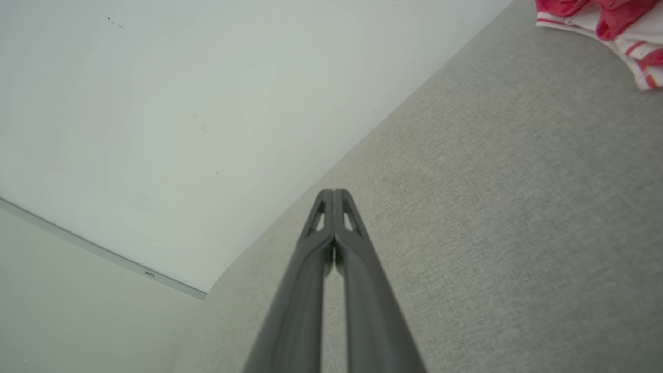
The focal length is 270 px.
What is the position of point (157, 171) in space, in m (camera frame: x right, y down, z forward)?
(-0.497, -0.045, 0.740)

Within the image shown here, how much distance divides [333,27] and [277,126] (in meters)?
0.25

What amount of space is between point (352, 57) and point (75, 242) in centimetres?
114.2

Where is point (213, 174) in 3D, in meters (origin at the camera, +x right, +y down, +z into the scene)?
(-0.333, -0.035, 0.739)

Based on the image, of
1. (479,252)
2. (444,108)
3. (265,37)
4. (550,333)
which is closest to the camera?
(550,333)

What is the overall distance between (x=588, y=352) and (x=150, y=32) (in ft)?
2.51

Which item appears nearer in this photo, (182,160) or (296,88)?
(296,88)

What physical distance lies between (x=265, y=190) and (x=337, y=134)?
27.4cm

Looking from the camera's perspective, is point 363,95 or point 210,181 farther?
point 210,181

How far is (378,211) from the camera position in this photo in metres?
0.29

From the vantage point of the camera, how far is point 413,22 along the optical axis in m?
0.50

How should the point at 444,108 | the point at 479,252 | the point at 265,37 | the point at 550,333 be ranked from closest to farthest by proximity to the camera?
the point at 550,333
the point at 479,252
the point at 444,108
the point at 265,37

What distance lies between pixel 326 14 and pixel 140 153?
0.61m

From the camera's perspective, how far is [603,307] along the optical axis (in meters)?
0.12

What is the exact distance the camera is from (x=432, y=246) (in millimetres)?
210

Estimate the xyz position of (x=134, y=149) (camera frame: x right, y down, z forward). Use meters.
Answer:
(-0.540, -0.102, 0.703)

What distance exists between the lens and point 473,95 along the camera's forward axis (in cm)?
27.6

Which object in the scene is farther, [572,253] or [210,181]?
[210,181]

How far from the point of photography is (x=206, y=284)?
1.07 meters

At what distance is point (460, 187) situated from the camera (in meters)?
0.22

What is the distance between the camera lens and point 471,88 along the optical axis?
28.5cm

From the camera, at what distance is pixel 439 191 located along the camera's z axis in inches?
9.27

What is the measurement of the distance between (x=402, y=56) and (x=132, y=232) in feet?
3.34
